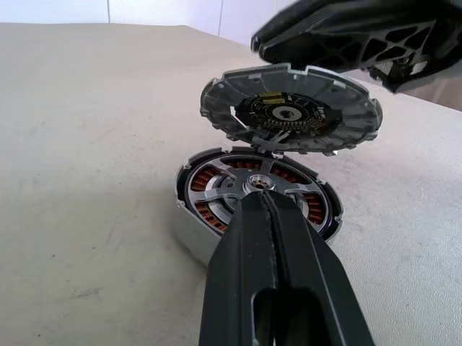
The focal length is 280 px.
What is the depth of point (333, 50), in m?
0.112
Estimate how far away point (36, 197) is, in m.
0.171
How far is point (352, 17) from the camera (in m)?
0.106
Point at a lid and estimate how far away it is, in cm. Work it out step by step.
Location: (278, 108)
Opposite edges: (200, 104), (381, 112)
Span in pixels = √((381 - 200)² + (112 - 104)²) = 181 px
Physical span ≈ 8.0 cm
Distance = focal length · physical span / span in pixels = 280 · 8.0 / 181 = 12.4 cm
